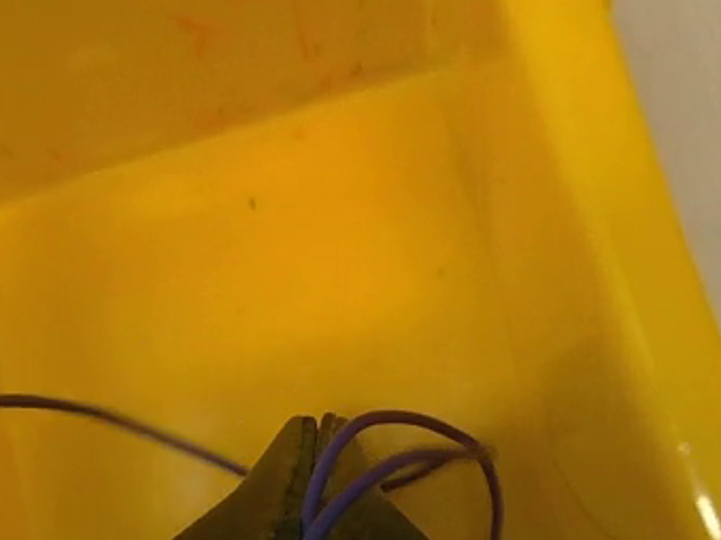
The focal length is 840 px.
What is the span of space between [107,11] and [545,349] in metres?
0.087

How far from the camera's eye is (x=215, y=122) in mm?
173

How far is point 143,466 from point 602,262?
10.7 centimetres

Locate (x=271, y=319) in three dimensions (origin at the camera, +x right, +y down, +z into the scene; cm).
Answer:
(-1.7, 1.0, 16.1)

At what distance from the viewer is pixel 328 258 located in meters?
0.163

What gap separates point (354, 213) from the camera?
0.538 feet

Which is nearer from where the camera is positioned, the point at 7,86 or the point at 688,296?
the point at 688,296

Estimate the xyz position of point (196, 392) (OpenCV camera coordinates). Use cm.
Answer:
(-3.1, 2.4, 16.0)

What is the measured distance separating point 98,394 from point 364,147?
71mm

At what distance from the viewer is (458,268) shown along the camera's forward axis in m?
0.157

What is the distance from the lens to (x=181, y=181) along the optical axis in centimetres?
17.2

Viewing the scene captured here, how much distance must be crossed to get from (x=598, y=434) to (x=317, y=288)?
2.84 inches

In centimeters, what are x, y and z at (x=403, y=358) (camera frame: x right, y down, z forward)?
(0.8, 1.6, 15.5)

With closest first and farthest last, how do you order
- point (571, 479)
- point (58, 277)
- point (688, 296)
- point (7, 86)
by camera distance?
point (688, 296), point (571, 479), point (7, 86), point (58, 277)

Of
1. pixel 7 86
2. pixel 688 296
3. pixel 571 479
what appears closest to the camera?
pixel 688 296

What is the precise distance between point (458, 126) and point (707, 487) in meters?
0.092

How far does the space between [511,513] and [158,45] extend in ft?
0.334

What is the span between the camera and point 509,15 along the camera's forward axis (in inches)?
3.84

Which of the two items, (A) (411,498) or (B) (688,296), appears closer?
(B) (688,296)

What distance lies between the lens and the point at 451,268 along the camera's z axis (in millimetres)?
157

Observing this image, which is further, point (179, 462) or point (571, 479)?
point (179, 462)

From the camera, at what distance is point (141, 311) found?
0.541 feet

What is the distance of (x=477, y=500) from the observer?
0.480 feet
